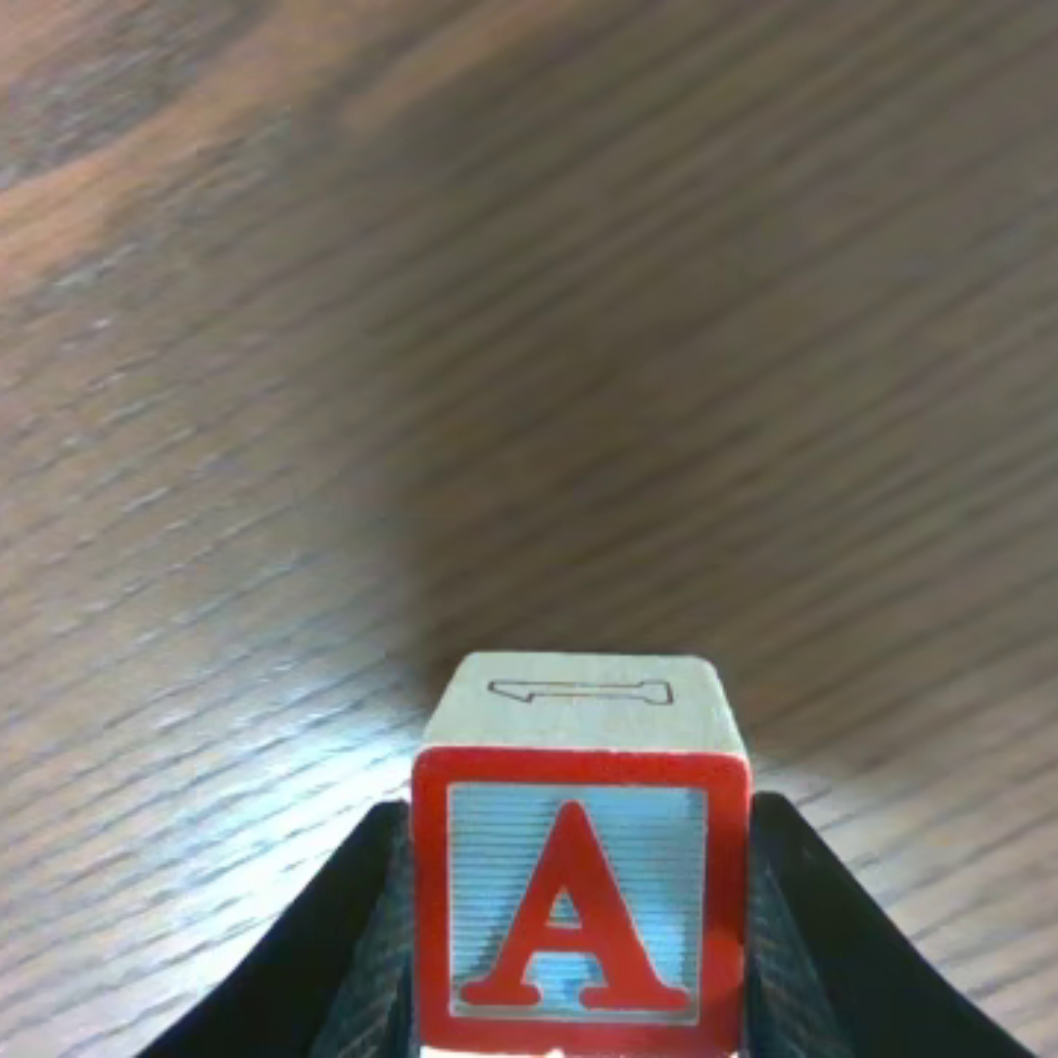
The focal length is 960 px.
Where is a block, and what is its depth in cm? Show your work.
Position in the image: (583, 762)
Edge pixels: (415, 853), (745, 853)
Span in pixels = 745 − 415 = 330 px
True span ≈ 2.9 cm
Depth = focal length × true span ÷ span in pixels = 960 × 2.9 ÷ 330 = 8.4 cm
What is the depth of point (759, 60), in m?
0.101
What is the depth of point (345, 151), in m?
0.105
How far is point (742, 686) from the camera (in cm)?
11.0
